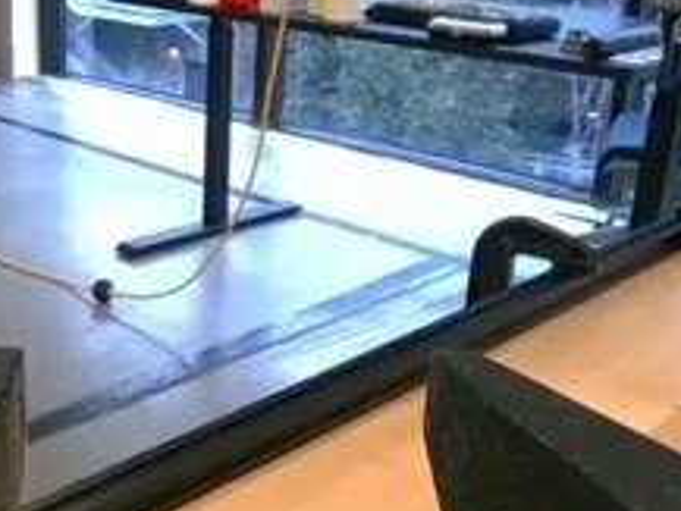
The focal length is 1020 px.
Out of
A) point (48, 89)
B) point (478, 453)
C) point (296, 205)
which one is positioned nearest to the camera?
point (478, 453)

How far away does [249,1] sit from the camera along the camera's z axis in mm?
2592

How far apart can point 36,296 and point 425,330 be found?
7.495 ft

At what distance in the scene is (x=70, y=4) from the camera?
15.380ft

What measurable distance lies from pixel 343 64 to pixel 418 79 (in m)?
0.32

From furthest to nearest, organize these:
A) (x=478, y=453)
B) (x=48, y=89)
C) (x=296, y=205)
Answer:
1. (x=48, y=89)
2. (x=296, y=205)
3. (x=478, y=453)

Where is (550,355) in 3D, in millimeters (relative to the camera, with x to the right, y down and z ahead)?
(113, 56, 605)

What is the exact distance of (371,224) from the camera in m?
3.45

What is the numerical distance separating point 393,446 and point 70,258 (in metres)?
2.62

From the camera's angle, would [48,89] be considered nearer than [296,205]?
No

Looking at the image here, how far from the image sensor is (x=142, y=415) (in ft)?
7.04

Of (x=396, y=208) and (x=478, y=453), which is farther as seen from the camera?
(x=396, y=208)

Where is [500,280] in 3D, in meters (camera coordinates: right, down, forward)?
(0.104, 0.017, 0.730)

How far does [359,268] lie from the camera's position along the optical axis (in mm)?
3089

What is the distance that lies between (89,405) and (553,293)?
165.5 centimetres

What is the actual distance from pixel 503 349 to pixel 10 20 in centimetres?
448.7

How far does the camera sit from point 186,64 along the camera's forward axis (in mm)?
4382

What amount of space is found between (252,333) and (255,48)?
1367mm

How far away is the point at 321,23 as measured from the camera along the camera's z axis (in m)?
2.37

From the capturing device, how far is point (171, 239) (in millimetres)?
3143

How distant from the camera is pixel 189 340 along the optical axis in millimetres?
2531

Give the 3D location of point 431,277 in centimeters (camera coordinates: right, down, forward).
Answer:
(24.5, 6.2, 308.0)
